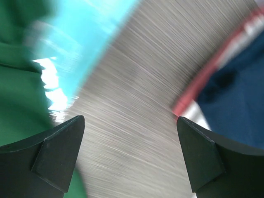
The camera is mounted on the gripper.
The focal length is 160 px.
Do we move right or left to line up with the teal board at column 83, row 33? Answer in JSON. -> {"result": "left"}
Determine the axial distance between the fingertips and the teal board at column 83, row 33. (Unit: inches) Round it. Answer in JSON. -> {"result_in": 4}
